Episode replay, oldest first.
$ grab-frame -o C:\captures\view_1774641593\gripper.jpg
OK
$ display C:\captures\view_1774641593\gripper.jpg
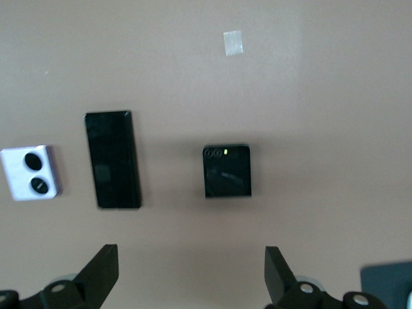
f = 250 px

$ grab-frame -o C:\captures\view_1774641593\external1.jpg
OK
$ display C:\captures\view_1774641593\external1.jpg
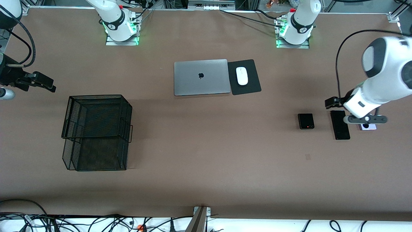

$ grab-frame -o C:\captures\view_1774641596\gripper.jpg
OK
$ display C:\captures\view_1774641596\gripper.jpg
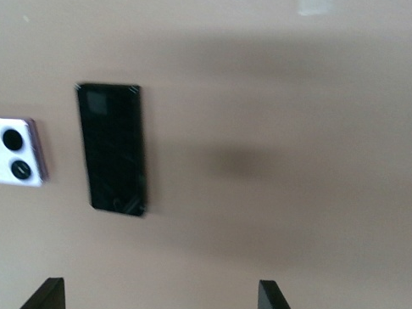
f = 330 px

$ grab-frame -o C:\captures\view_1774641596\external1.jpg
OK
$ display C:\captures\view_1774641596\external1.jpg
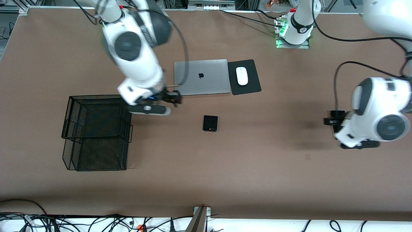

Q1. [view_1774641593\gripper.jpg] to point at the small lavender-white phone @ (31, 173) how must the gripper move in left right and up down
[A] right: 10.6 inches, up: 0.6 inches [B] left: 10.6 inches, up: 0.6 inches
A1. B

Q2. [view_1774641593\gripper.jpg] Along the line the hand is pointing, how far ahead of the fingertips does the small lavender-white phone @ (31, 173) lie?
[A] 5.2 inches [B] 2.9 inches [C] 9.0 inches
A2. C

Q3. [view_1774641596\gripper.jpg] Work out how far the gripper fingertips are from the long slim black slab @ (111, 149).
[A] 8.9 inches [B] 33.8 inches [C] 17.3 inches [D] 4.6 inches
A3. A

